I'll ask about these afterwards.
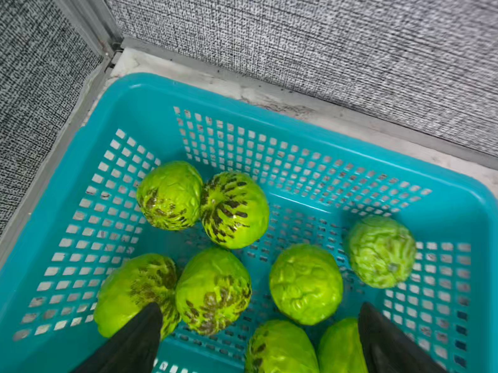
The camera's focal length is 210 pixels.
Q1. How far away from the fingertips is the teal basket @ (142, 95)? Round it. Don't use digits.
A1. nineteen centimetres

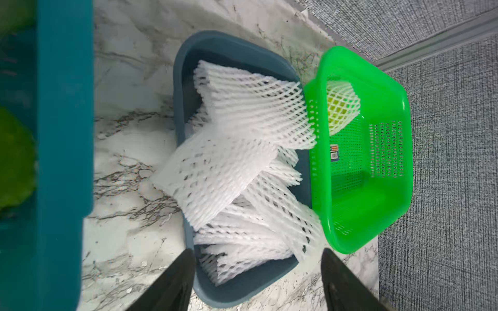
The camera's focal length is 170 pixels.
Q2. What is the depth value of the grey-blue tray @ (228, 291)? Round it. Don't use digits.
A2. sixteen centimetres

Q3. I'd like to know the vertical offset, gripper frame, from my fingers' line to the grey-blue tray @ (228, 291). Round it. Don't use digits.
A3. down by nine centimetres

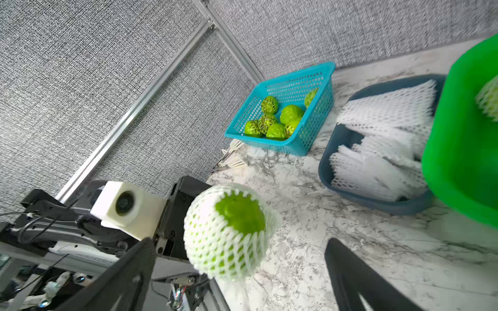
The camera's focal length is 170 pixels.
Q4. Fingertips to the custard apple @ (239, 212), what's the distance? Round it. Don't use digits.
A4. four centimetres

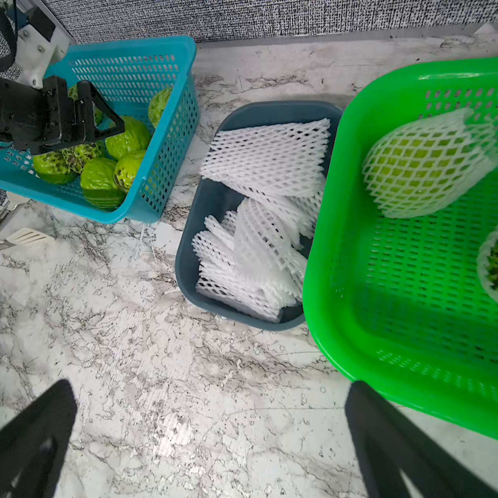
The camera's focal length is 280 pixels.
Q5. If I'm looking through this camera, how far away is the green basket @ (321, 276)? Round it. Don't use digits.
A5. twenty-four centimetres

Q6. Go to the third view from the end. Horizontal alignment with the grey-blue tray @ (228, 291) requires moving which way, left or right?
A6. left

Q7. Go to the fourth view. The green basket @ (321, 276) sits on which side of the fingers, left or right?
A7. right

